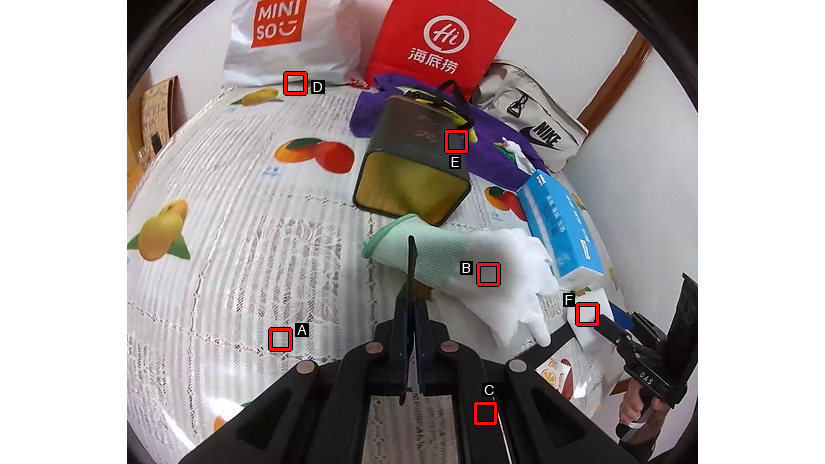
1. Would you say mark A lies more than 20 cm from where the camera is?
No.
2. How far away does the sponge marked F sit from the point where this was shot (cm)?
17.8
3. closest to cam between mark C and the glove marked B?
mark C
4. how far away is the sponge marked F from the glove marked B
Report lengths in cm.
16.1
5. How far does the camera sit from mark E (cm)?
17.5
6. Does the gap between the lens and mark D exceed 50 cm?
No.
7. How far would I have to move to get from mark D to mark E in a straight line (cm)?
31.2
